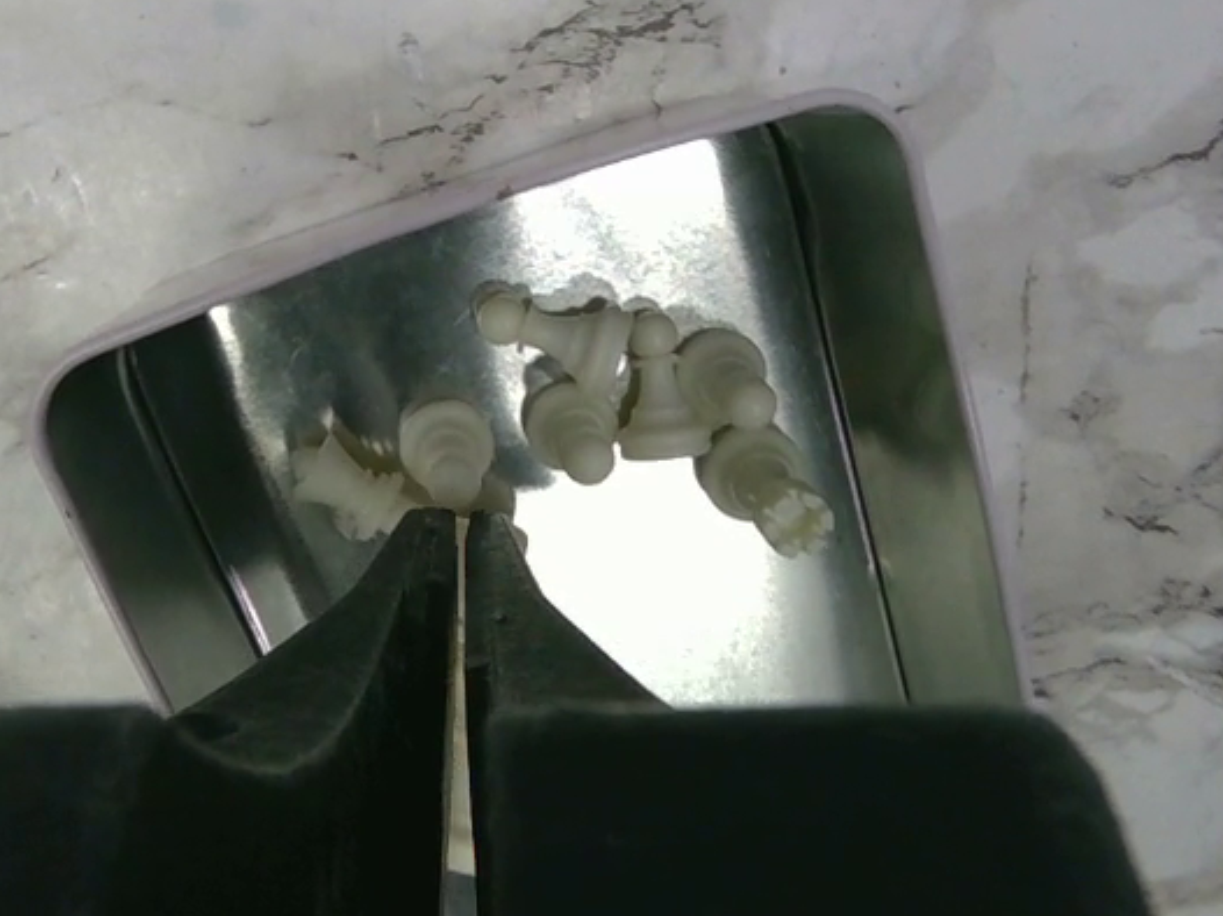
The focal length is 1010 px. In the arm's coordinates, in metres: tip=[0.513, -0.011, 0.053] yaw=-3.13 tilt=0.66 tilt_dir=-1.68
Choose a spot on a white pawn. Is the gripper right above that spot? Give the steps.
White pawn: at (666, 433)
Where the gripper would land: (453, 475)
Gap right in the image: about 0.035 m
Gap up in the image: about 0.010 m
Image right, in the arm's axes = (cos(yaw), sin(yaw)) = (cos(-3.13), sin(-3.13)) = (-1.000, -0.012)
Image up, in the arm's axes = (-sin(yaw), cos(yaw)) = (0.012, -1.000)
Move = gap right * image right + gap up * image up = 0.035 * (-1.000, -0.012) + 0.010 * (0.012, -1.000) = (-0.035, -0.010) m
New position = tip + move = (0.513, -0.011) + (-0.035, -0.010) = (0.478, -0.021) m
Distance to move = sqrt((-0.035)^2 + (-0.010)^2) = 0.036 m
Lined up (within 0.02 m)? 0.036 >= 0.02, so no
